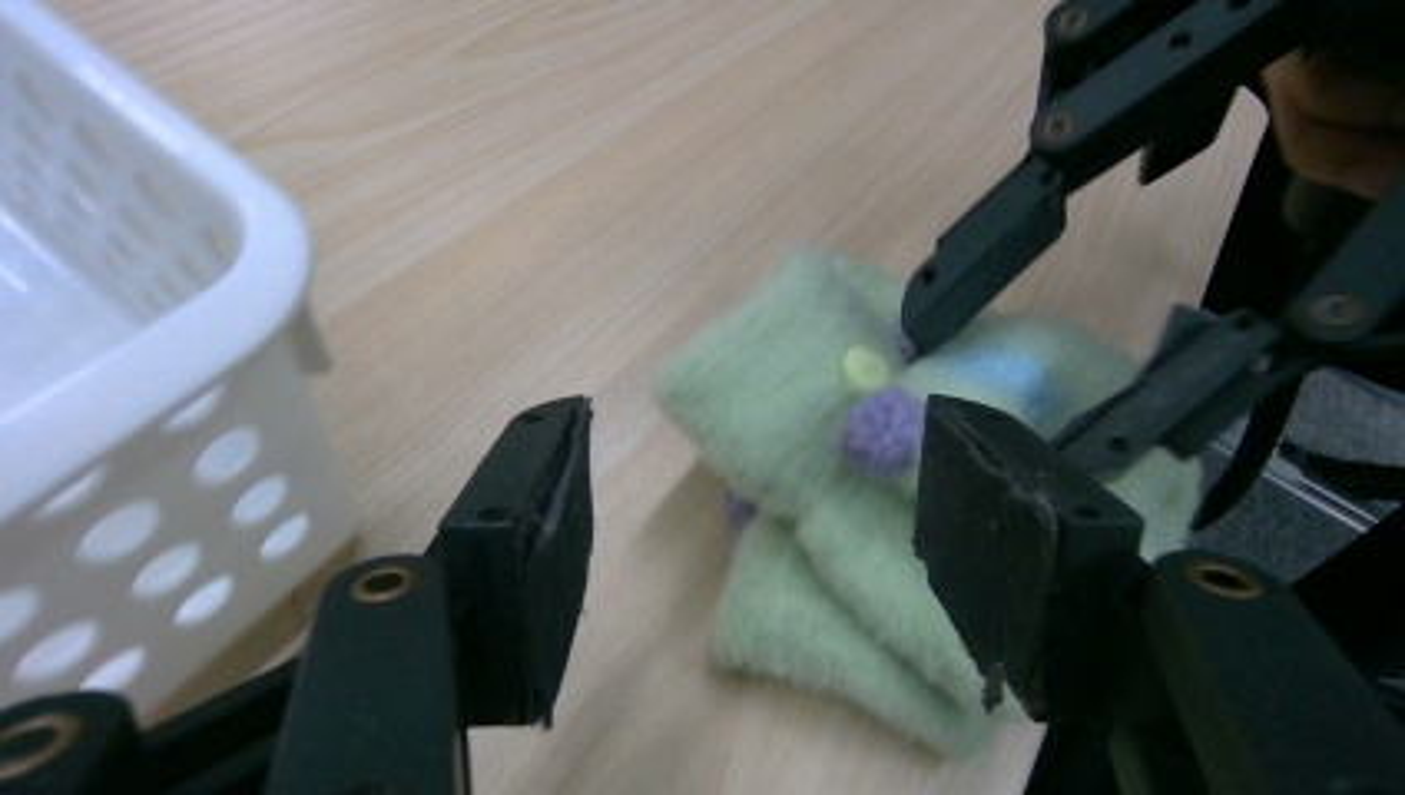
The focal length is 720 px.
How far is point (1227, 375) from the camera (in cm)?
11.5
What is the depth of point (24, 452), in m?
0.065
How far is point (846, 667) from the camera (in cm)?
13.8
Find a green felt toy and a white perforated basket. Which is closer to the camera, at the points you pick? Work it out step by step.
Green felt toy: pixel (796, 389), depth ≈ 13.6 cm
White perforated basket: pixel (173, 501), depth ≈ 9.5 cm
Compare the depths: 9.5 < 13.6
Closer to the camera: white perforated basket
